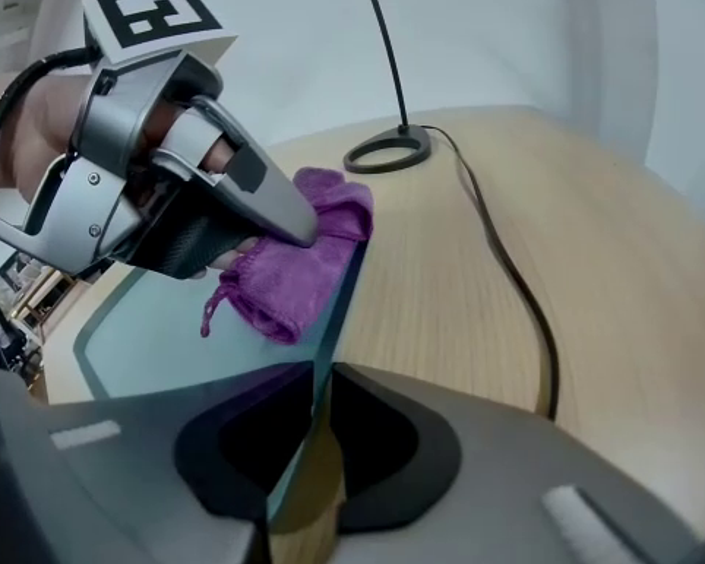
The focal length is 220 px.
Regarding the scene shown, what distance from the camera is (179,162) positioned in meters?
0.07

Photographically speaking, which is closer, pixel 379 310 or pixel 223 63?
pixel 379 310

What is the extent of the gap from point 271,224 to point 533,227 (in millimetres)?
204

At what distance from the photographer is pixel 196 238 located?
0.11 meters

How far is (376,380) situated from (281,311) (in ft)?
0.20

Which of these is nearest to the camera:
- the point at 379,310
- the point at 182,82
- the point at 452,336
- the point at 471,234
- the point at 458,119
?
the point at 182,82

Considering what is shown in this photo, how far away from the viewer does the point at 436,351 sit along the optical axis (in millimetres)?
117

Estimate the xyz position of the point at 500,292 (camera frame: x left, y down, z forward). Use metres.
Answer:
(-0.094, 0.009, 0.129)

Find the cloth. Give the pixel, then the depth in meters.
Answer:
(300, 265), 0.130 meters

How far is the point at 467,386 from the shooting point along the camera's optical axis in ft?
0.33

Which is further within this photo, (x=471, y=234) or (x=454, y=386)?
(x=471, y=234)

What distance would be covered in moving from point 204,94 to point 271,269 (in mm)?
100

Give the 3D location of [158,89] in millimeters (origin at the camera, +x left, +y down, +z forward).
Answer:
(81, -80, 51)

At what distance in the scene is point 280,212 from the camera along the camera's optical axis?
112 millimetres

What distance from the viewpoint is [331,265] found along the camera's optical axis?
14.2 cm

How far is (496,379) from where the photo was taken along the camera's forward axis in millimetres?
98

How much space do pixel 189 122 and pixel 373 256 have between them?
15.2 cm

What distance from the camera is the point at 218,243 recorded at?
0.11 m
